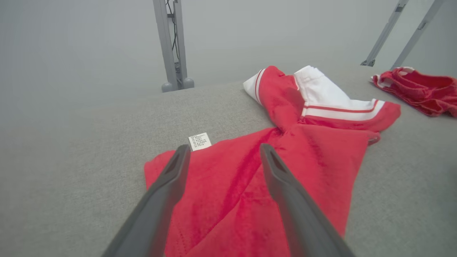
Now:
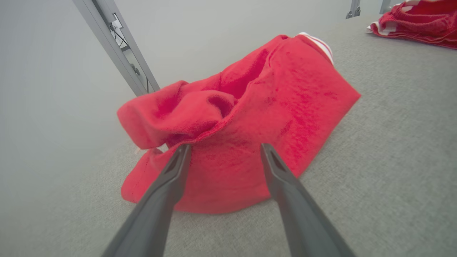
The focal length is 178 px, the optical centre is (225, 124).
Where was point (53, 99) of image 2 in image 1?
[96, 40]
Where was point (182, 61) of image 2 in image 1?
[213, 49]
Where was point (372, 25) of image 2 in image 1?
[375, 76]
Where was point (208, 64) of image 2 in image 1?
[233, 60]
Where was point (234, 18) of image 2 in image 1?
[268, 30]
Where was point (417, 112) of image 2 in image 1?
[378, 142]
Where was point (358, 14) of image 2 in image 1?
[372, 65]
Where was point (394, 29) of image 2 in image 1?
[389, 85]
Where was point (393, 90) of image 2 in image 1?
hidden
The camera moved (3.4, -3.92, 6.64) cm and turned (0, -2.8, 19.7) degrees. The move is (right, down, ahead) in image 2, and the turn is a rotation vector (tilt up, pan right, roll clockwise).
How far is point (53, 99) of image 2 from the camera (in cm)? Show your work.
Same point in image 1: (96, 40)
Lens distortion: too large to triangulate
Depth by eye ≈ 40.0 cm
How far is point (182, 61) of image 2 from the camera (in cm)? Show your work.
Same point in image 1: (213, 49)
Lens distortion: small
Corrected for the turn = (213, 49) rotated by (0, 2.8, -19.7) degrees = (197, 56)
Shift in x = 197 − 182 = 15 px
Pixels from centre = 197 − 225 = -28 px
Depth = (focal length × move right − pixels from centre × move ahead) ÷ shift = (178 × 3.4 − (-28) × 6.64) ÷ 15 = (605.2 − (-185.92)) ÷ 15 = 791.12 ÷ 15 = 52.7 cm
